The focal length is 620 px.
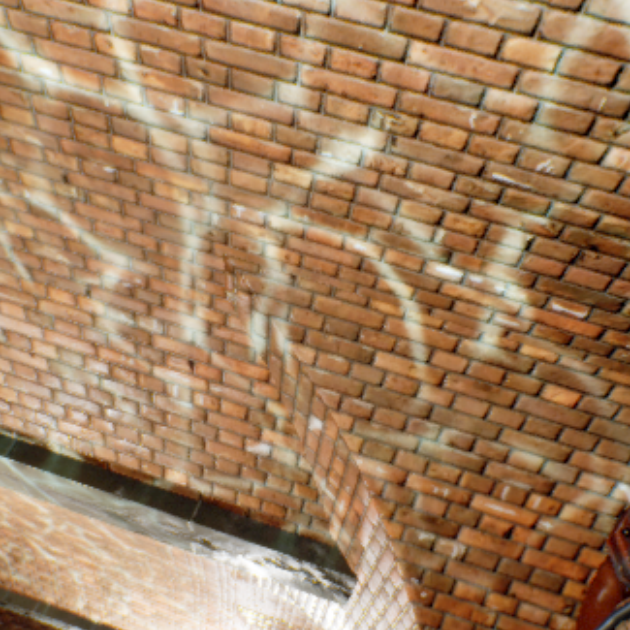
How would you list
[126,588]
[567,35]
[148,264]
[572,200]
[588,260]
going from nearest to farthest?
[567,35]
[572,200]
[588,260]
[148,264]
[126,588]

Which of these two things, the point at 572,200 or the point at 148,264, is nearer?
the point at 572,200

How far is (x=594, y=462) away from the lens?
2.63 meters

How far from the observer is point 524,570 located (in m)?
2.84

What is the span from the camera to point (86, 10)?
6.72 feet

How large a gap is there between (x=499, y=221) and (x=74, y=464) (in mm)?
3003

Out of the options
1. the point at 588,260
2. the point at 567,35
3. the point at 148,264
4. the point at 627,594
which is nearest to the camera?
the point at 567,35

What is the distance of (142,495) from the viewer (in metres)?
3.74

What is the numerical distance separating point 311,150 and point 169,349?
1400 mm

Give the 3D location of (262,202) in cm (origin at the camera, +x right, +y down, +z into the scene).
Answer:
(-20, -41, 238)

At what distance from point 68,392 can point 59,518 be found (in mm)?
3166

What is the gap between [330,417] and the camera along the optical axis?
2870mm

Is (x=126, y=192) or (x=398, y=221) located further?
(x=126, y=192)

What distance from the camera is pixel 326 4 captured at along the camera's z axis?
1.80 metres

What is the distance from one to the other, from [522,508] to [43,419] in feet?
9.14

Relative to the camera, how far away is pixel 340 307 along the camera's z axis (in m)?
2.59

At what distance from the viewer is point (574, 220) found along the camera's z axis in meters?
2.04

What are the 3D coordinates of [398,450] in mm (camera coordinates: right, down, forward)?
(388, 644, 2832)

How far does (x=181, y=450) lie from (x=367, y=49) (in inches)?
97.1

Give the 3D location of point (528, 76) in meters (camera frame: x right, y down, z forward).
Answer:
(0.58, -0.64, 1.76)

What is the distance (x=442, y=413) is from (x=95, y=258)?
1723 millimetres

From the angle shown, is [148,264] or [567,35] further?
[148,264]

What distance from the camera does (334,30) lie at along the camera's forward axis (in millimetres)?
1842
